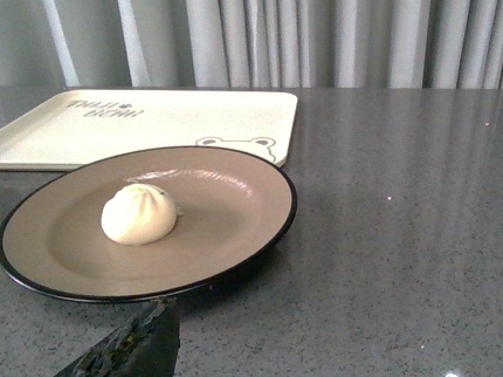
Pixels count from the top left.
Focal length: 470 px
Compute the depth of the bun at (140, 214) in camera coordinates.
35.9 centimeters.
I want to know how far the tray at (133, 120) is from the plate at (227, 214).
34.3 centimeters.
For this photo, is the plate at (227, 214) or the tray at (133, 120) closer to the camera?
The plate.
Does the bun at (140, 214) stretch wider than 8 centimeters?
No.
